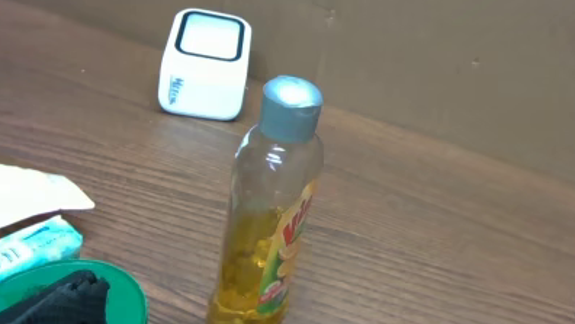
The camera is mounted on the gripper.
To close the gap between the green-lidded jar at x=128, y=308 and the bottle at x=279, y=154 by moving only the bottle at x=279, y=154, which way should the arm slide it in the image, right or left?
Left.
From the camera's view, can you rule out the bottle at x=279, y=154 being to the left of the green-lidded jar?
Yes.
